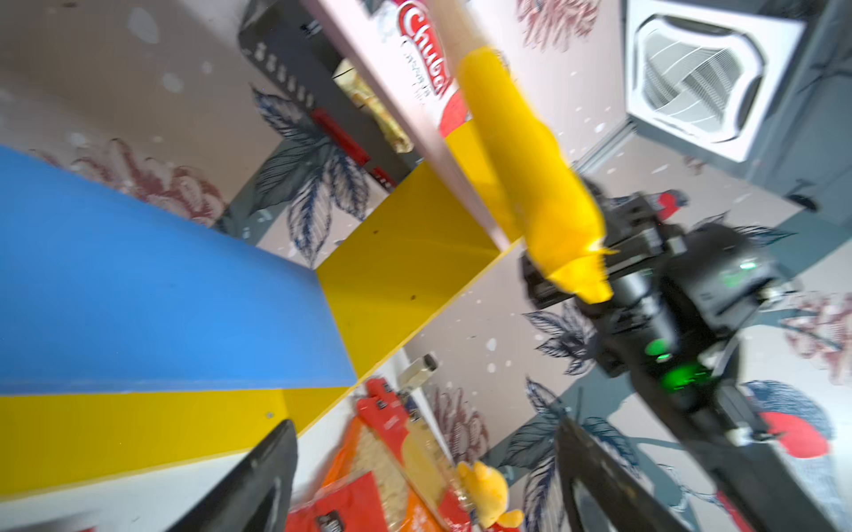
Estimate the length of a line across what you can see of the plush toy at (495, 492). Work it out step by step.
True span: about 8.2 cm
Endpoints: (473, 502), (508, 487)
Span in the image = sqrt((508 - 473)^2 + (502 - 487)^2) = 38 px
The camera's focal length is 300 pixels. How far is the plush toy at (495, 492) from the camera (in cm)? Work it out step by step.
Depth = focal length * true span / span in the image = 300 * 8.2 / 38 = 64.7 cm
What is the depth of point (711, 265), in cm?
22.4
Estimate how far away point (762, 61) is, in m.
1.575
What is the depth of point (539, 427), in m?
0.741
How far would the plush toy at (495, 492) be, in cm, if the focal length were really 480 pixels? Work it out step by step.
Depth = focal length * true span / span in the image = 480 * 8.2 / 38 = 103.6 cm
